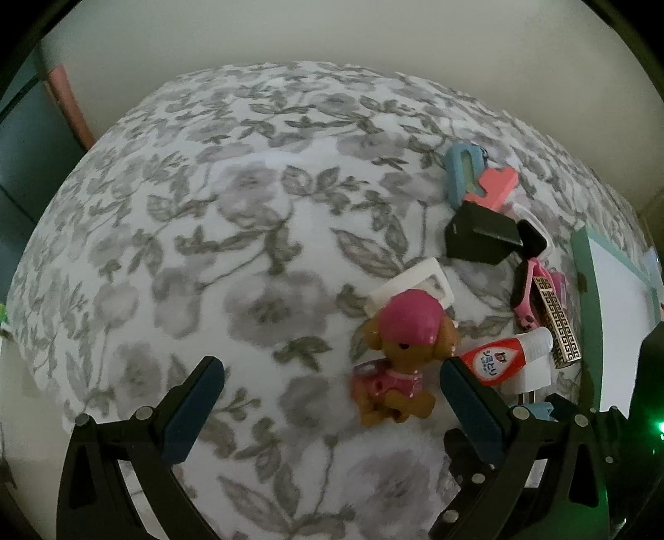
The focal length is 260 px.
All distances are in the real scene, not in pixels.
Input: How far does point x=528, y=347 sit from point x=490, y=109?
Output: ~42.9 cm
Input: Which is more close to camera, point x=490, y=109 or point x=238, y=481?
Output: point x=238, y=481
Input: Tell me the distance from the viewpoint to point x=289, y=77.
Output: ~32.7 cm
